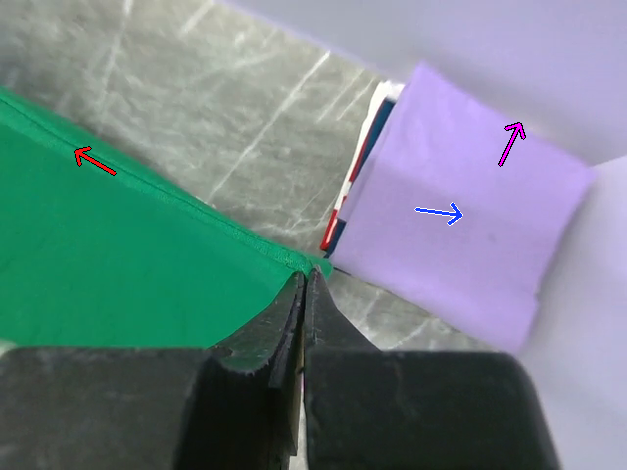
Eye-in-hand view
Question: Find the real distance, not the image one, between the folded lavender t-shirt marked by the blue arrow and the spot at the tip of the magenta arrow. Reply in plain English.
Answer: The distance of the folded lavender t-shirt marked by the blue arrow from the spot at the tip of the magenta arrow is about 15.5 centimeters.

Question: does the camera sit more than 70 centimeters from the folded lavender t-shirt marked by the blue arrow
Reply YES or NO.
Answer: NO.

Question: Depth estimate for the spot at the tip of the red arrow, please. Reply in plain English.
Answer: By my estimate, the spot at the tip of the red arrow is 41.9 centimeters from the camera.

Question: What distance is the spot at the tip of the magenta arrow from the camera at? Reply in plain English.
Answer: Looking through the camera, the spot at the tip of the magenta arrow is about 45.5 centimeters away.

